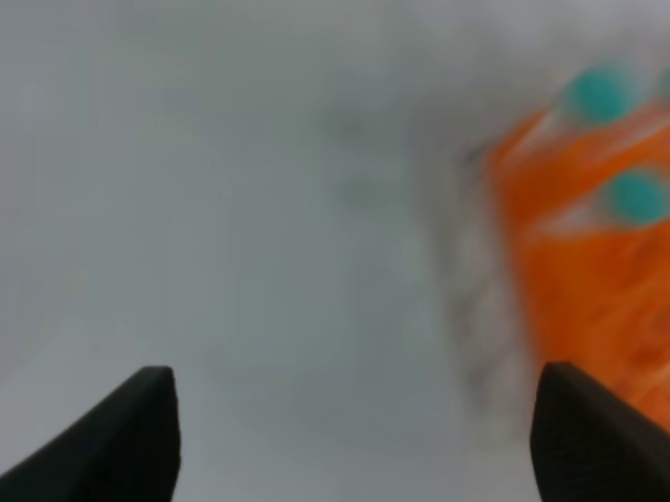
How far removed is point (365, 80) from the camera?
31.5 centimetres

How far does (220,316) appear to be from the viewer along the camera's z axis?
0.305 meters

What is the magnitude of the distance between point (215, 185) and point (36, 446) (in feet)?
0.484

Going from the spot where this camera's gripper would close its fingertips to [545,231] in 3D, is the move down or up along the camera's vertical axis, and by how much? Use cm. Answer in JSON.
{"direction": "up", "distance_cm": 4.1}

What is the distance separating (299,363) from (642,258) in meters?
0.159

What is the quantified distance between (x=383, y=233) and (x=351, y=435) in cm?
9.9

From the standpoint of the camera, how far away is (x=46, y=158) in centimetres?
30.6

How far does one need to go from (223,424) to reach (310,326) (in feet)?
0.202

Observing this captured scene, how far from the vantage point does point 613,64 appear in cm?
32.2

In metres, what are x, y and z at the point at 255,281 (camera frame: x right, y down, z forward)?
(-0.041, 0.013, 0.307)

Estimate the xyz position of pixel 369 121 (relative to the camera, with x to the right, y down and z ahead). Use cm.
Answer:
(1.4, -6.6, 31.4)

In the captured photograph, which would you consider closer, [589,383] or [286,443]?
[589,383]

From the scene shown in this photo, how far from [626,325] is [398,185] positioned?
0.120 m

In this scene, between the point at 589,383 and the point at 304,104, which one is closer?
the point at 589,383

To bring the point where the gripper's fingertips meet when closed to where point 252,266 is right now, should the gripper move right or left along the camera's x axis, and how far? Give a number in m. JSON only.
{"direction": "left", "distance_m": 0.046}

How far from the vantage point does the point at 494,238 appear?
1.026ft

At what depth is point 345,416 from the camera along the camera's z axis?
1.003 feet

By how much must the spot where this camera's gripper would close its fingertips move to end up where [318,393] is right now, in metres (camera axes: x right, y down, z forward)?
(-0.014, 0.037, 0.182)

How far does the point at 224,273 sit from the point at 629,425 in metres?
0.233

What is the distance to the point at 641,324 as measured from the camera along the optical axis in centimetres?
26.4

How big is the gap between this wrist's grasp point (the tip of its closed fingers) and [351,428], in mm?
190

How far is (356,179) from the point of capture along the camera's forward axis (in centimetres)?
31.2

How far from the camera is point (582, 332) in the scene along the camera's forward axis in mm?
275

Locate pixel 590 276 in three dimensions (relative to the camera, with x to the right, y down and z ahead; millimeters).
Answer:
(106, 9, 272)

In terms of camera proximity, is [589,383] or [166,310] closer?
[589,383]
